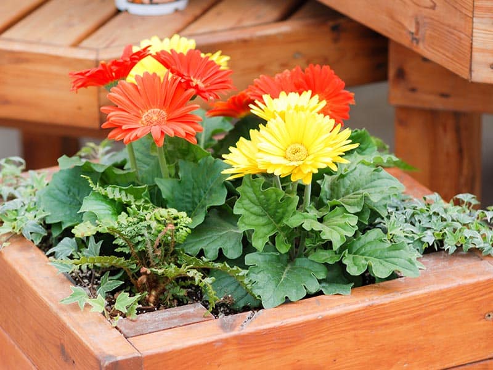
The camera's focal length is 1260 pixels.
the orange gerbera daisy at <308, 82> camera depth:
1.22 m
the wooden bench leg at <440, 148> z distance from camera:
1.66 m
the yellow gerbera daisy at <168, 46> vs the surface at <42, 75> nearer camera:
the yellow gerbera daisy at <168, 46>
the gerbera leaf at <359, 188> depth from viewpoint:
1.19 m
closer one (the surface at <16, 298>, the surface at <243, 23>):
the surface at <16, 298>
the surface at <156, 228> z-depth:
1.13 m
